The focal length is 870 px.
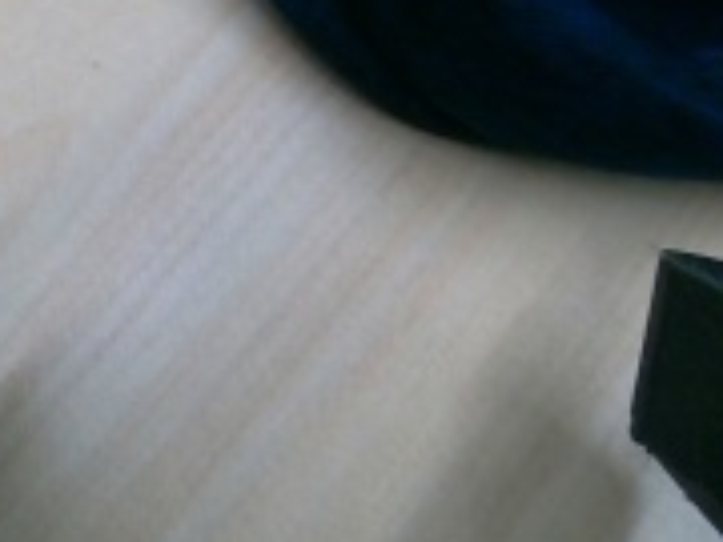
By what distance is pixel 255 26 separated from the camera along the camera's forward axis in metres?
0.137

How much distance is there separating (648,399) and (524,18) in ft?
0.207

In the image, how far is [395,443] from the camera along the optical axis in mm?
115

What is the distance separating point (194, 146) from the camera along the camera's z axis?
127 mm

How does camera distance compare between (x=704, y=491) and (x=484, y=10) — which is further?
(x=484, y=10)

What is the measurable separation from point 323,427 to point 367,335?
14 millimetres

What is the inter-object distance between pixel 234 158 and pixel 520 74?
0.146 feet

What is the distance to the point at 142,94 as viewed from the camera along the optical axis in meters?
0.129

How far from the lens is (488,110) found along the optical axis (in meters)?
0.133

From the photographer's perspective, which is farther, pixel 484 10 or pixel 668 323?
pixel 484 10

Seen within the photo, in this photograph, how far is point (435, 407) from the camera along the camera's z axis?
0.118m

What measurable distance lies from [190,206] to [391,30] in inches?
1.66

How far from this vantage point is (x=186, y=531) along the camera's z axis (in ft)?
0.350

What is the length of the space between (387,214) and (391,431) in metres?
0.031

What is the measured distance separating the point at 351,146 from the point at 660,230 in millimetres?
46

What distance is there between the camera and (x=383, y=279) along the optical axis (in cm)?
12.3

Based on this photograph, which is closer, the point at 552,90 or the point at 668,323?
the point at 668,323

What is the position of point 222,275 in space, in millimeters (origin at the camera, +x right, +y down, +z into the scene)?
(-19, 1, 120)

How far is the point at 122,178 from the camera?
123mm

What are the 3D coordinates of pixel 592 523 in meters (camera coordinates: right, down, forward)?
(0.028, 0.031, 0.115)

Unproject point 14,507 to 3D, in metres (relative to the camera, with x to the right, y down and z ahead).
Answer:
(-0.043, 0.030, 0.104)
